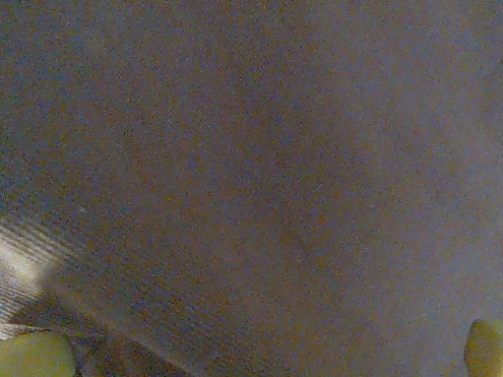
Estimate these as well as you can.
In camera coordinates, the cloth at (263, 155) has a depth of 124 mm.
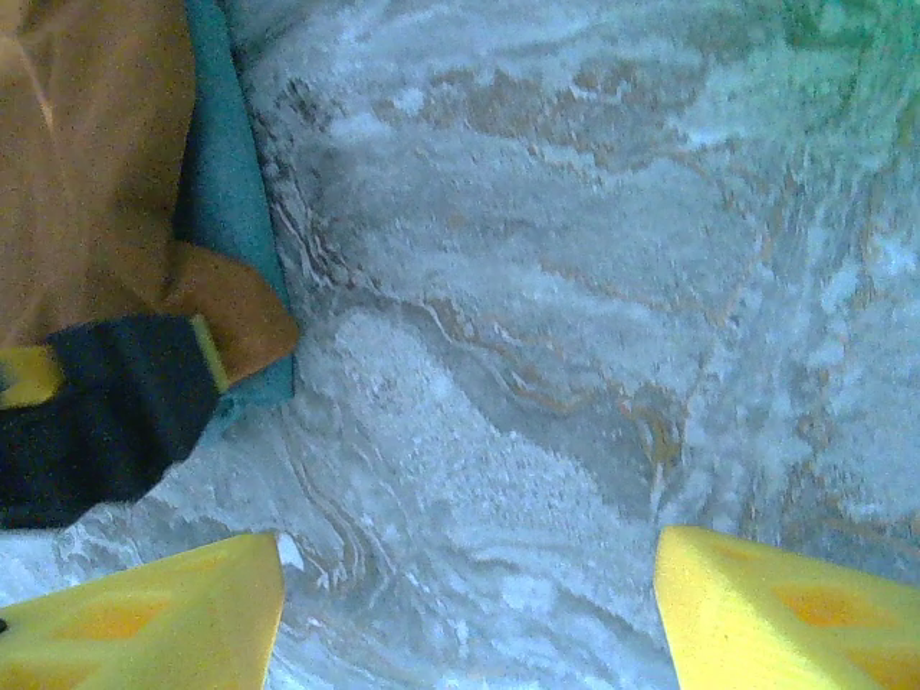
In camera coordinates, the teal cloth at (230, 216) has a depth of 285 mm.
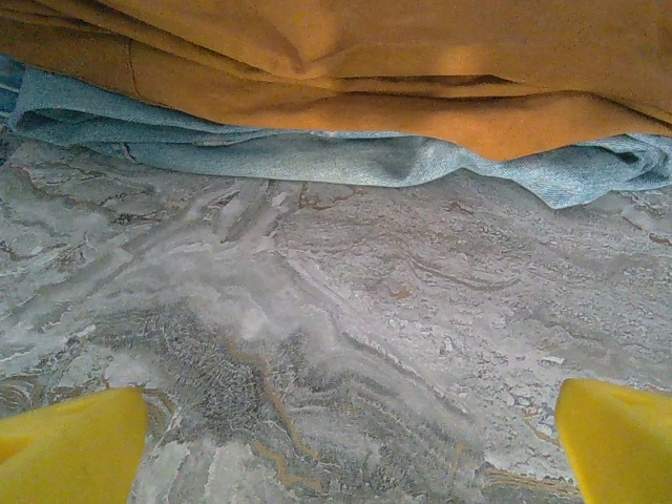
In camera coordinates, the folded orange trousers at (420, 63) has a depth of 176 mm.
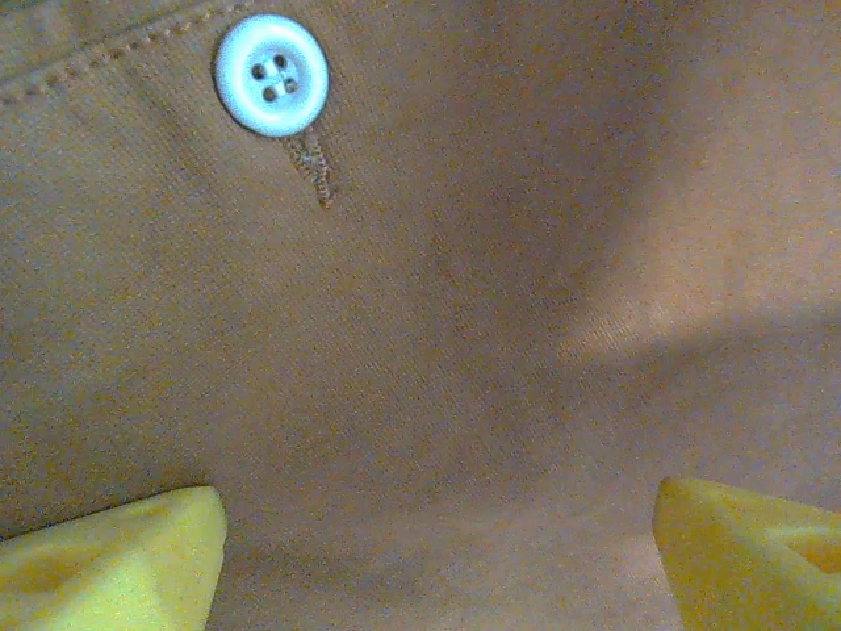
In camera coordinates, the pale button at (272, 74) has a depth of 72 mm.
